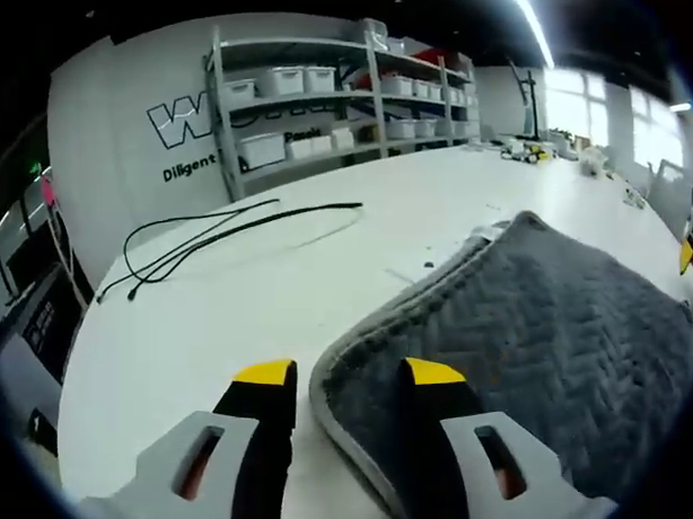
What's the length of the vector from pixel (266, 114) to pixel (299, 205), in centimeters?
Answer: 216.8 cm
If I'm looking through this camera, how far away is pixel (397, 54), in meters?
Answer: 1.982 m
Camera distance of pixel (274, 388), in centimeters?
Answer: 8.2 cm
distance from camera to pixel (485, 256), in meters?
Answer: 0.192 m
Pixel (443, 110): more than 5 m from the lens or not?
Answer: no
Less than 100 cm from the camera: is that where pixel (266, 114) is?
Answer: no
